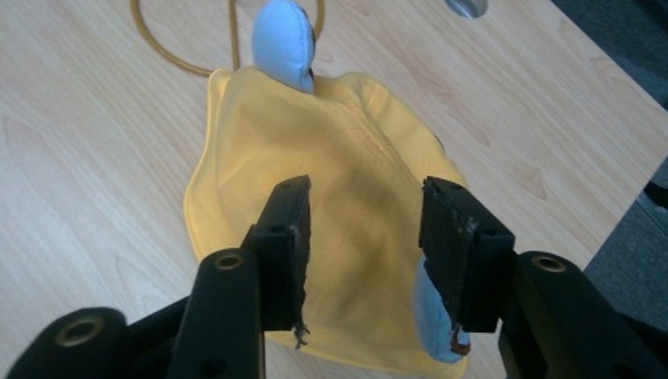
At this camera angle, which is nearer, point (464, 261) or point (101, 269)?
point (464, 261)

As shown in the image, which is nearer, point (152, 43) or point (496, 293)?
point (496, 293)

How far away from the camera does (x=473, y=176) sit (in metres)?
0.30

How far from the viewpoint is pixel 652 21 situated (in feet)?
4.33

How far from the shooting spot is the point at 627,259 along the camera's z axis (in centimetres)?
100.8

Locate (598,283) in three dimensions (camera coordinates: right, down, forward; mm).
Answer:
(742, 265, 972)

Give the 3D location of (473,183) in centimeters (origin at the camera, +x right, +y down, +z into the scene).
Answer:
(11.8, -0.5, 29.4)

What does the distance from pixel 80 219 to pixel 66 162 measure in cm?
4.3

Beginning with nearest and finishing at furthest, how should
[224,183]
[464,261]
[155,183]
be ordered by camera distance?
1. [464,261]
2. [224,183]
3. [155,183]

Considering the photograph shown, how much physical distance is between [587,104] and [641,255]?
983 mm

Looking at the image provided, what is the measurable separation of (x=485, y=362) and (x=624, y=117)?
0.929ft

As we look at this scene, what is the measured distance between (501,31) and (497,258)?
1.153 ft

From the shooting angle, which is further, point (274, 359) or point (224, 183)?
point (274, 359)

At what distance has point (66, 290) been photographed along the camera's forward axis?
21.8cm

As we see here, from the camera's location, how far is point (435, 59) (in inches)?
12.72

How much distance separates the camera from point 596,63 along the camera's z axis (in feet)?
1.19

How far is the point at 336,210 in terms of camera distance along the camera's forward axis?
15.0cm

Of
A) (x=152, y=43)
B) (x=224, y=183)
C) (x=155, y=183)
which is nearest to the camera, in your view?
(x=224, y=183)

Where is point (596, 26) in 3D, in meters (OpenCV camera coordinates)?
(0.954, -0.592, 1.259)

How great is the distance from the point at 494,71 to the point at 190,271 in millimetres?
318

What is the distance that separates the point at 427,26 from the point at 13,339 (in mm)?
395

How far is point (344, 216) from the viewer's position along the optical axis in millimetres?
150

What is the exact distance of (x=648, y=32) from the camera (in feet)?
4.26
